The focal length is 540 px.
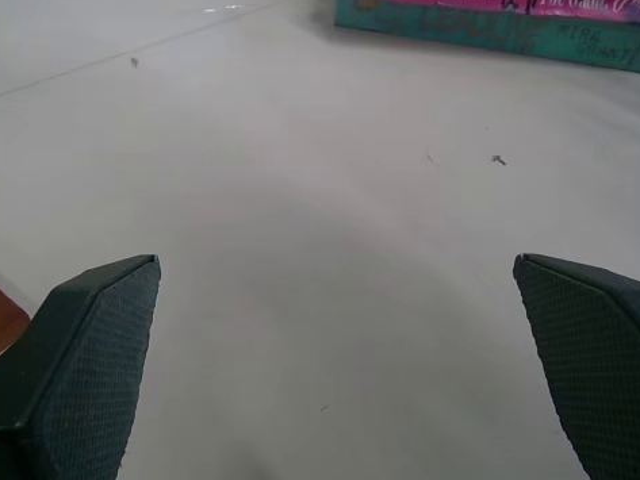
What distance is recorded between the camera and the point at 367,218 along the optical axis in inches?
9.11

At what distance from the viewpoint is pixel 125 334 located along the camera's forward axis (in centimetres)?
8.1

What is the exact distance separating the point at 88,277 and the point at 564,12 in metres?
0.359

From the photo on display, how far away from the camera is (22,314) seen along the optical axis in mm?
170

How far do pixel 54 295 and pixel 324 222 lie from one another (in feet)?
0.514

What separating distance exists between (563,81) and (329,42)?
158 mm

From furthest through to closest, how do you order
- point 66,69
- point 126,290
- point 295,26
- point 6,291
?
point 295,26 → point 66,69 → point 6,291 → point 126,290

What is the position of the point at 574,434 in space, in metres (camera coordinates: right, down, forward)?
(0.039, 0.030, 0.084)

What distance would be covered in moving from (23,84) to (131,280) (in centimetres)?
23.3

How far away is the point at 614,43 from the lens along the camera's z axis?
371 millimetres

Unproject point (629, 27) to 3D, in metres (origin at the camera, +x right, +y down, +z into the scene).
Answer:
(0.205, -0.141, 0.361)

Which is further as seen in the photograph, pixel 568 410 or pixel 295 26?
pixel 295 26

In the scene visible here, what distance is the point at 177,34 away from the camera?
0.325 m

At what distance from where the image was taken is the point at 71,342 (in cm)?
6.4

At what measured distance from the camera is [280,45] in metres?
0.336

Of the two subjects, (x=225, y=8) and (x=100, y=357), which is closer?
(x=100, y=357)

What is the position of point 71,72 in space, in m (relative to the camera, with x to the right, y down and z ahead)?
(-0.134, -0.091, 0.278)

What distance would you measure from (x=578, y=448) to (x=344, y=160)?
0.192 m

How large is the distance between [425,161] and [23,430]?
0.239m

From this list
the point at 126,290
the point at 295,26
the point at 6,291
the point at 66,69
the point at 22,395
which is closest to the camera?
the point at 22,395

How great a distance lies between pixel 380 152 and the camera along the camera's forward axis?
0.269 metres

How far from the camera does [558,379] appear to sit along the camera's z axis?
0.294ft

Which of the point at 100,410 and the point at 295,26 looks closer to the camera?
the point at 100,410
